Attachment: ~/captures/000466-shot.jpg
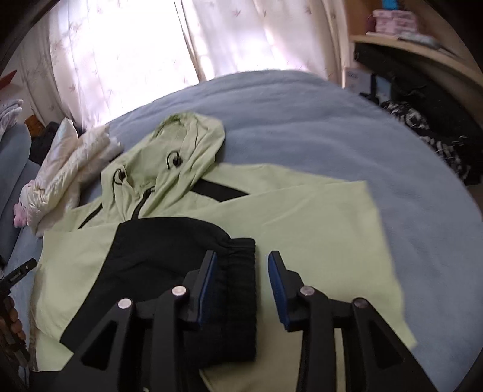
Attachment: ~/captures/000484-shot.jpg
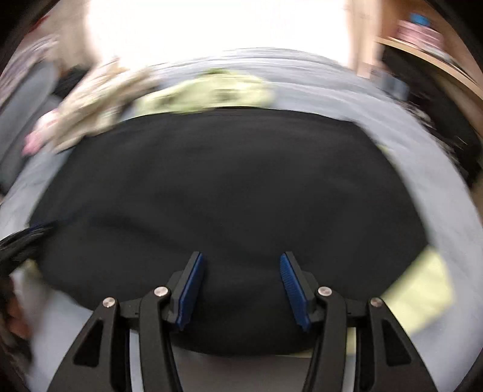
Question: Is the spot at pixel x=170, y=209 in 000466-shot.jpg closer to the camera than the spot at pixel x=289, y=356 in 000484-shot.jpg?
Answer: no

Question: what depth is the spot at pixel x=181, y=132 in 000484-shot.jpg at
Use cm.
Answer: 21.0

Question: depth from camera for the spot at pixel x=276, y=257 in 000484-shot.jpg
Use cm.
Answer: 12.0

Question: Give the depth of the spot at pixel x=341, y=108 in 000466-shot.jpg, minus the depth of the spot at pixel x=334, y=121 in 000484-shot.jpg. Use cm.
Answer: 13.4

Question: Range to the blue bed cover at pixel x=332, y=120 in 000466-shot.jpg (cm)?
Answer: 31.8

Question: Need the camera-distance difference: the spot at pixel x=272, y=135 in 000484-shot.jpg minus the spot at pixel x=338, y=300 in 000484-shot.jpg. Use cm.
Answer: 13.5

